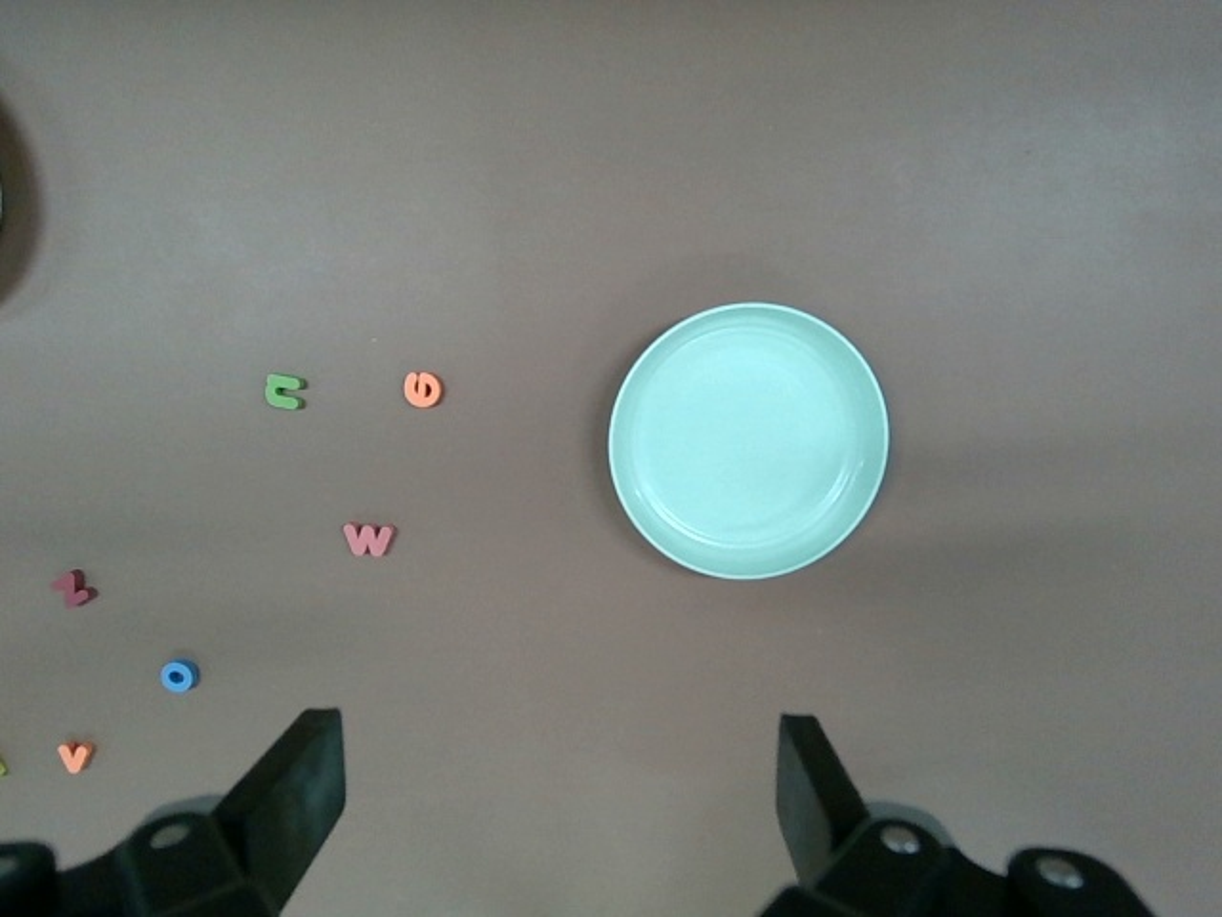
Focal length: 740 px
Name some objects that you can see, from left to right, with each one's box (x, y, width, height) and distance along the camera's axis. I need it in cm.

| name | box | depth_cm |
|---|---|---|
| pink letter w | [344, 523, 51, 35] | 55.6 |
| turquoise plate | [609, 304, 279, 275] | 54.1 |

